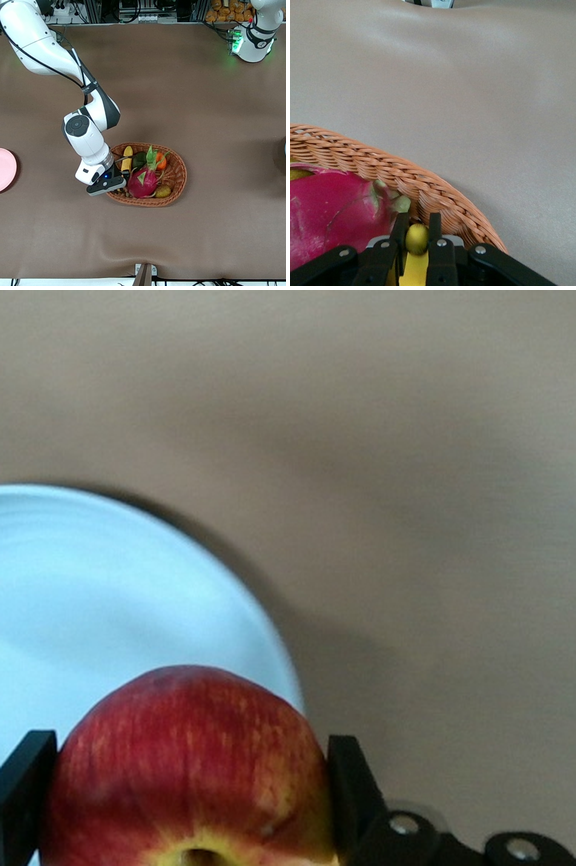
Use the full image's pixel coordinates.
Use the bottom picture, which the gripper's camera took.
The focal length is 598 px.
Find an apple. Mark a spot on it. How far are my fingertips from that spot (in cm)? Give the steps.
Where the fingertips would meet: at (191, 780), depth ≈ 16.4 cm
Apple: at (186, 778), depth ≈ 11.9 cm
Ahead = object depth - fingertip depth = 11.9 - 16.4 = -4.5 cm
Right of the fingertips ≈ 0.2 cm
Down from the fingertips ≈ -1.7 cm
Total distance = √(ahead² + right² + down²) = √((-4.5)² + 0.2² + (-1.7)²) = 4.8 cm
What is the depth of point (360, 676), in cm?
24.8
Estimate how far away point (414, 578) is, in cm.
23.2
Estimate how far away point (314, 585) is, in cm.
23.6
